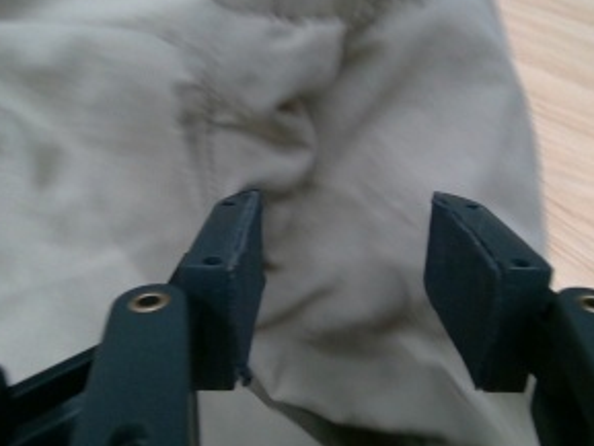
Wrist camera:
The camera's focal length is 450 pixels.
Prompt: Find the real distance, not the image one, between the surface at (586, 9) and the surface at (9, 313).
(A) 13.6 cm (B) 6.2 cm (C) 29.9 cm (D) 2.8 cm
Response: C

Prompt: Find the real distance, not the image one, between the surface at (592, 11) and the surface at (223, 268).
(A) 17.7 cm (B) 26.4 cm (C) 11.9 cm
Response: B

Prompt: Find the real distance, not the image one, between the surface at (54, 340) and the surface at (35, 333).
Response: 0.6 cm

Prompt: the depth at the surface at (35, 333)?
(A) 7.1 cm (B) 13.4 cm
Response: B

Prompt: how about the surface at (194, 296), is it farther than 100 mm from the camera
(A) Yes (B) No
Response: B

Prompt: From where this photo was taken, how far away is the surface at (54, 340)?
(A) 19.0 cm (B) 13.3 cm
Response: B

